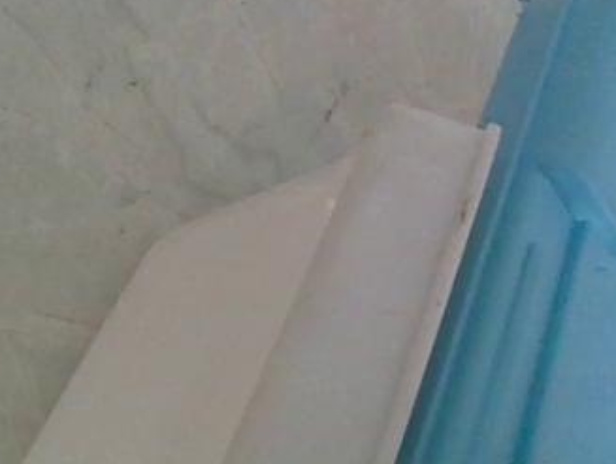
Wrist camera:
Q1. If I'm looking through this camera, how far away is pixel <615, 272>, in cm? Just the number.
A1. 11.6

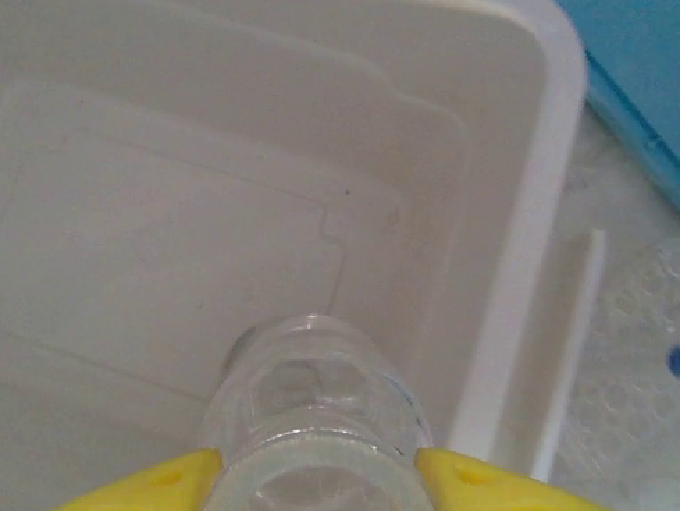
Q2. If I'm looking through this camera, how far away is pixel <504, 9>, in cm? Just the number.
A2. 18.3

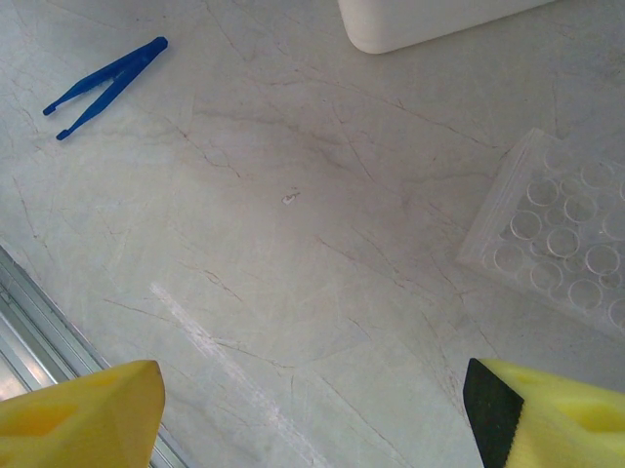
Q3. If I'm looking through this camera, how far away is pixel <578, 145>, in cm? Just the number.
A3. 22.2

